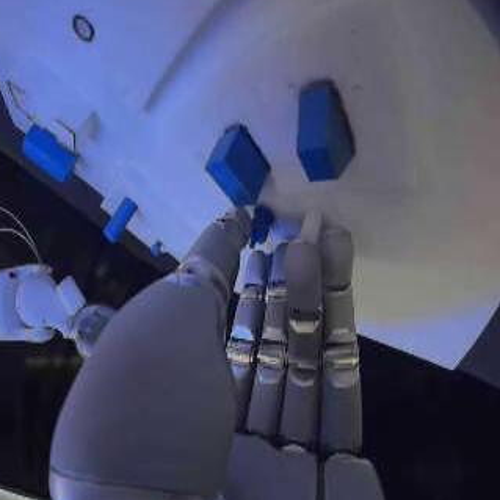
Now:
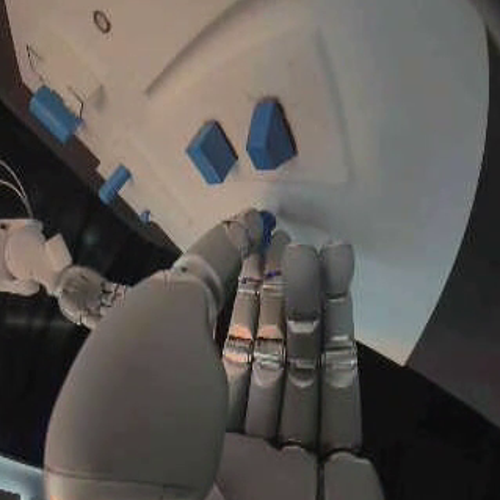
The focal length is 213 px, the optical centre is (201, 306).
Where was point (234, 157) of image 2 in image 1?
[266, 167]
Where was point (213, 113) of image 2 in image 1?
[237, 115]
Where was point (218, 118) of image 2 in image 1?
[243, 120]
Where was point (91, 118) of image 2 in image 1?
[88, 150]
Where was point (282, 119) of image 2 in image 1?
[340, 109]
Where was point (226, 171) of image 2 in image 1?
[259, 187]
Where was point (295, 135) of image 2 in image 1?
[354, 129]
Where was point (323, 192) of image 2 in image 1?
[383, 198]
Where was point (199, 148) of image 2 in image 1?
[224, 162]
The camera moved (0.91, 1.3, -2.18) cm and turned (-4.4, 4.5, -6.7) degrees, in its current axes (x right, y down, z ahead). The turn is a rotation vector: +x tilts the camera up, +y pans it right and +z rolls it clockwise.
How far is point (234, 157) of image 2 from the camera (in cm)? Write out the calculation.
Same point in image 1: (266, 167)
Lens distortion: too large to triangulate
Depth: about 9.5 cm
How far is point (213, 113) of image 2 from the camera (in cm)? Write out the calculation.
Same point in image 1: (237, 115)
Lens distortion: too large to triangulate
Depth: about 8.2 cm
